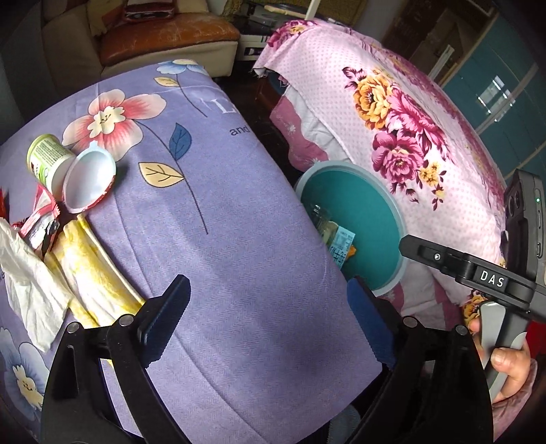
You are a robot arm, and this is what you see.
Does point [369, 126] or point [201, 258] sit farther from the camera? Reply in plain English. That's point [369, 126].
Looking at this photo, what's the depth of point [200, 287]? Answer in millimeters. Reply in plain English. The depth is 165 millimeters.
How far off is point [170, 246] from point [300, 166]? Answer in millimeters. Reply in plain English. roughly 560 millimeters
